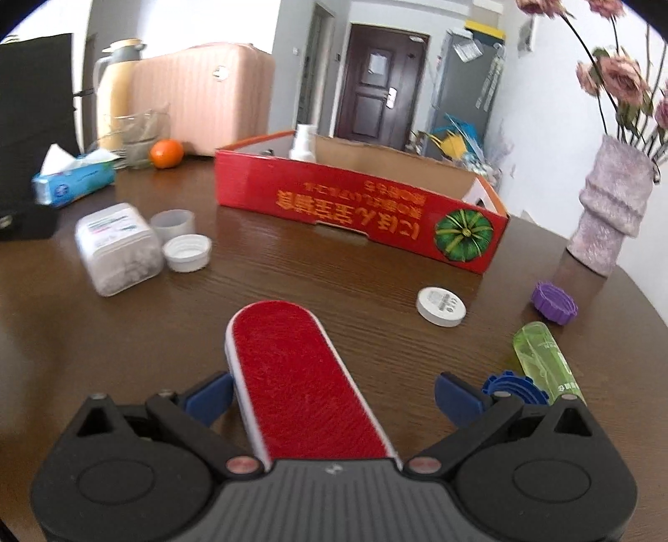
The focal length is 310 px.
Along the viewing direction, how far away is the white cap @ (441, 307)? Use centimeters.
The white cap @ (441, 307) lies at roughly 23.1 cm from the camera.
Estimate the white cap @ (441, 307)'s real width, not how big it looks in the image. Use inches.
Side to side, the width of the white cap @ (441, 307) is about 1.6 in.
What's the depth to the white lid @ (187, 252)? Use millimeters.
Measured from the camera, the white lid @ (187, 252) is 228 mm away.
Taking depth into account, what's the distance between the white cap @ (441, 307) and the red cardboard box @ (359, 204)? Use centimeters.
From the white cap @ (441, 307) to the red cardboard box @ (359, 204) it is 13.3 cm.
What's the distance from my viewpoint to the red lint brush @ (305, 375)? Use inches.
The depth of the red lint brush @ (305, 375) is 4.9 in.
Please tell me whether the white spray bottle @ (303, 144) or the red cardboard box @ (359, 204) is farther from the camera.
Between the white spray bottle @ (303, 144) and the red cardboard box @ (359, 204), the object deeper in the scene is the white spray bottle.
